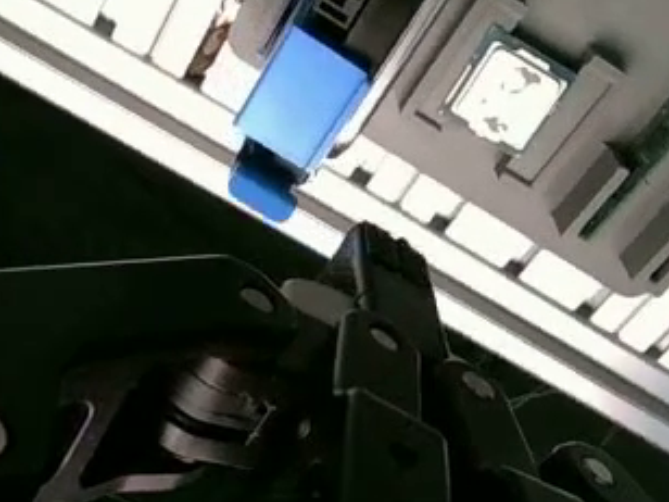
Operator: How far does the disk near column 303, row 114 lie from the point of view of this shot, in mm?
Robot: ~190 mm
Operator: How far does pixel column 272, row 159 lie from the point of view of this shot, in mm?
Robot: ~198 mm
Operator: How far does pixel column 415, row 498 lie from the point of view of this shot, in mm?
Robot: ~87 mm
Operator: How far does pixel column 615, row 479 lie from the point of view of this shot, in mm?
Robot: ~122 mm
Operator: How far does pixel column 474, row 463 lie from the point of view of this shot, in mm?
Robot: ~109 mm
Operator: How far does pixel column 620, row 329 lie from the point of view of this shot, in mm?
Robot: ~393 mm
